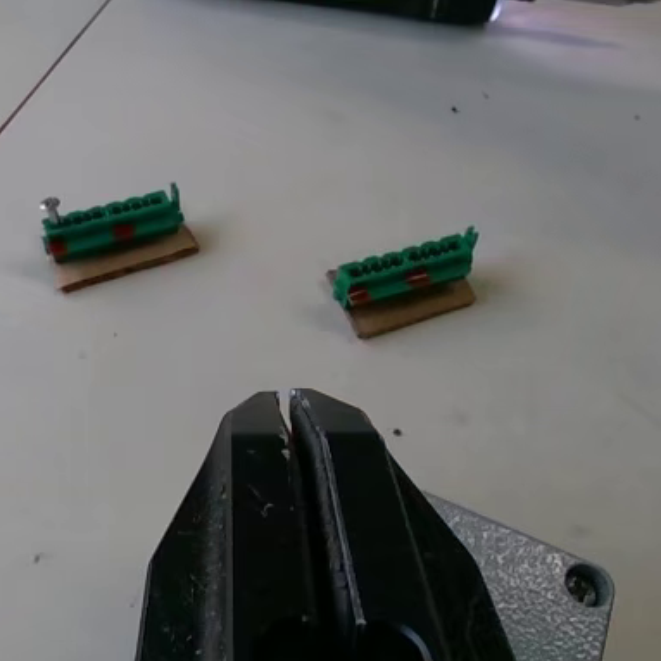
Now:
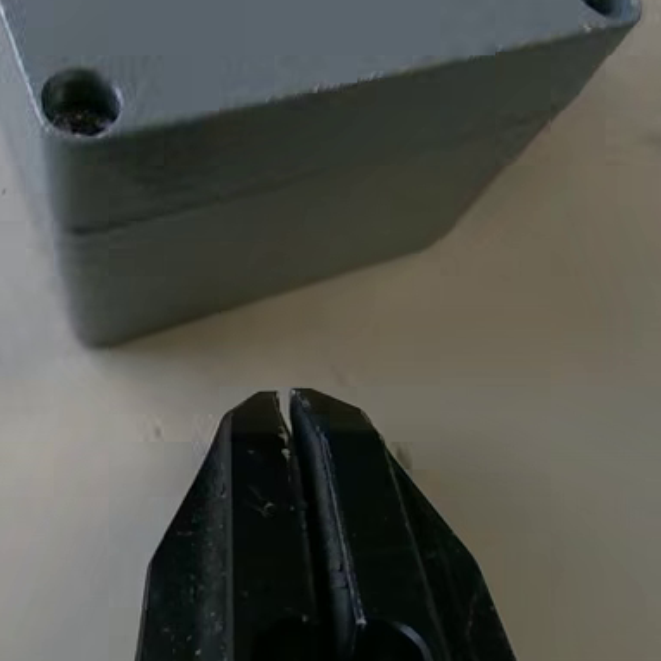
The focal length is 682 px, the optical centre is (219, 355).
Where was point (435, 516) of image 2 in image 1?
on the gripper
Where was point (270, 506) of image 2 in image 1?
on the gripper
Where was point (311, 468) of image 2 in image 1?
on the gripper
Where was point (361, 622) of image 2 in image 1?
on the gripper
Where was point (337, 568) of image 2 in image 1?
on the gripper
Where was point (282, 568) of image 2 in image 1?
on the gripper
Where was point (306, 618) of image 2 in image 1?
on the gripper
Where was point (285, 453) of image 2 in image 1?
on the gripper
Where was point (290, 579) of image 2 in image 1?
on the gripper
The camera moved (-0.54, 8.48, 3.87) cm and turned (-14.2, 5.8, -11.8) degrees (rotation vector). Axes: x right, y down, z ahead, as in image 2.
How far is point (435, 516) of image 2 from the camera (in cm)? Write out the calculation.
Match in image 1: it moves with the camera, so can't triangulate
Estimated depth ≈ 6.8 cm
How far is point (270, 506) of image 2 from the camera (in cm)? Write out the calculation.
Match in image 1: it moves with the camera, so can't triangulate
Estimated depth ≈ 6.7 cm
